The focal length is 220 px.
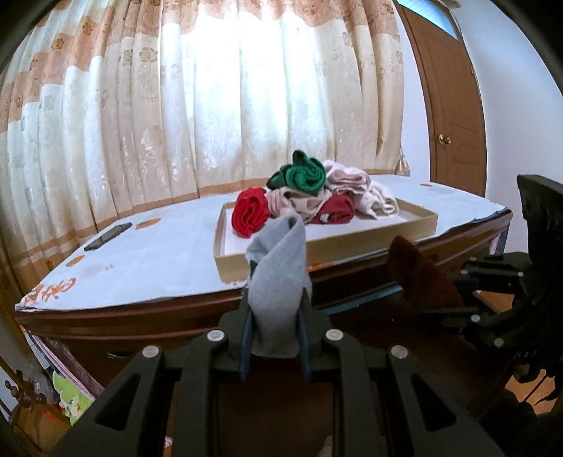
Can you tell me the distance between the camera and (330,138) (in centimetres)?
71.9

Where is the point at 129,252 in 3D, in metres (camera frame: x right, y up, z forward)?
(-0.264, -0.022, 0.325)

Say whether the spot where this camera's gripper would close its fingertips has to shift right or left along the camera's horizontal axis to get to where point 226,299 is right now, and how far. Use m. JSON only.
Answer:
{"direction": "left", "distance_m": 0.047}

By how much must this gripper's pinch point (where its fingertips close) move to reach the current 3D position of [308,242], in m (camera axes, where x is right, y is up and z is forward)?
(0.034, 0.032, 0.084)

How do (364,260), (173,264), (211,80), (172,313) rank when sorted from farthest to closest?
1. (211,80)
2. (173,264)
3. (364,260)
4. (172,313)

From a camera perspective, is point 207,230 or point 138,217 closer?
point 207,230

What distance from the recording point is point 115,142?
52.7 centimetres

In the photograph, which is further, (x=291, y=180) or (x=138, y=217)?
(x=138, y=217)

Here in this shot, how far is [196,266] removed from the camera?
9.91 inches

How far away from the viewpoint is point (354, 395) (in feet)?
0.157

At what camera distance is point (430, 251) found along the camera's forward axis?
24.1 centimetres

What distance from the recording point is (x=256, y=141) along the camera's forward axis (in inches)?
26.29

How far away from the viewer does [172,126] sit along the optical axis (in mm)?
571

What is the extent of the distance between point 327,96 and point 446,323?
810mm

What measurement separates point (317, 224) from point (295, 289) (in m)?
0.251

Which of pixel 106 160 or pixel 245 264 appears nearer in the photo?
pixel 245 264

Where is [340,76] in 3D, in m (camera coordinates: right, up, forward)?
(0.242, 0.614, 0.605)

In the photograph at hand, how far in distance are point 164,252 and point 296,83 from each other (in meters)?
0.675

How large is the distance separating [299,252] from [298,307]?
27 mm

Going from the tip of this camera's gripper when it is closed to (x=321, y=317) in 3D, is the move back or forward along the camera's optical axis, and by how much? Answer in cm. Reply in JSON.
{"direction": "back", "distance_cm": 4.0}

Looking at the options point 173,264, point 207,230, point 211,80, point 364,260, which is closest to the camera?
point 364,260

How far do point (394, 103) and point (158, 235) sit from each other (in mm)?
975

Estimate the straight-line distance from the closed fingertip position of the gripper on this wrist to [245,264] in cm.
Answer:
8.6

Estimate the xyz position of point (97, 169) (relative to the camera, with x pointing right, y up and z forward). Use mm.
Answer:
(-637, 254, 541)

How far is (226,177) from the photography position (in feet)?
2.311

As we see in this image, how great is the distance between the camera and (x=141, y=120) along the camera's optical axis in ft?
1.741

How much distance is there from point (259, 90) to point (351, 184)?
529mm
